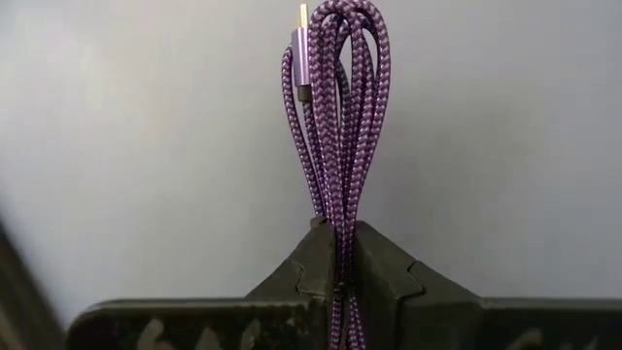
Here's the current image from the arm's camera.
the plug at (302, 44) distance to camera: 10.3 centimetres.
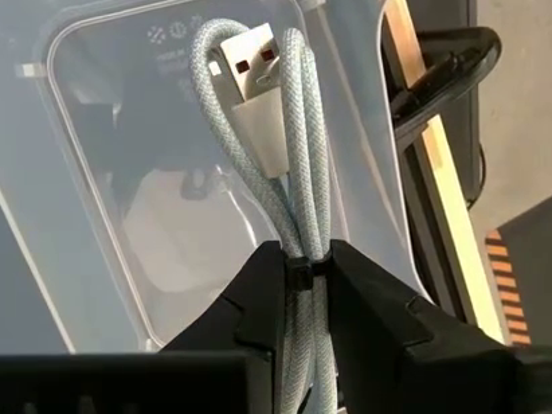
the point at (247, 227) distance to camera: 25.5 centimetres.
